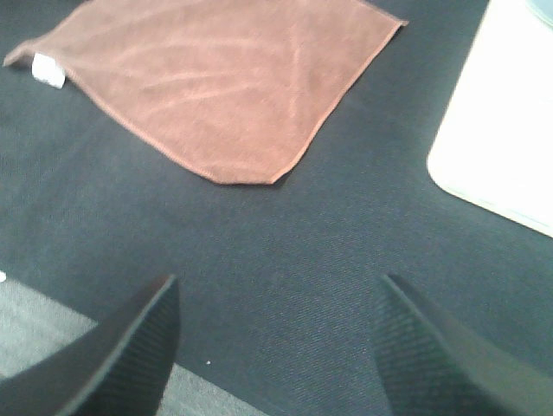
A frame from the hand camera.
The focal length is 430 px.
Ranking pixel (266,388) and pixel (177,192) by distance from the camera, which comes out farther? pixel (177,192)
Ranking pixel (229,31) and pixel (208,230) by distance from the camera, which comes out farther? pixel (229,31)
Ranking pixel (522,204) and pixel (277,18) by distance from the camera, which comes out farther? pixel (277,18)
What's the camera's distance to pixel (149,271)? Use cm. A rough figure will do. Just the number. 36
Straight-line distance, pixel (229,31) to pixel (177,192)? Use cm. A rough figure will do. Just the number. 22
